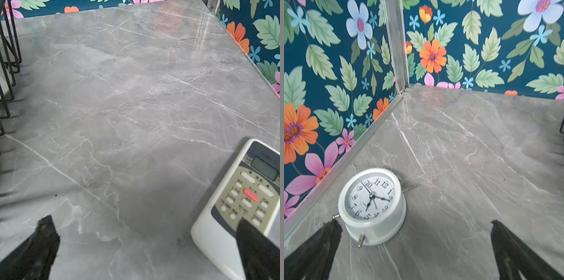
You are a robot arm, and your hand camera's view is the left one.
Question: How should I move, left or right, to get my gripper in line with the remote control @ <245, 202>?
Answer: right

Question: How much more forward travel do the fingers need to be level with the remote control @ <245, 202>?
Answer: 63 mm

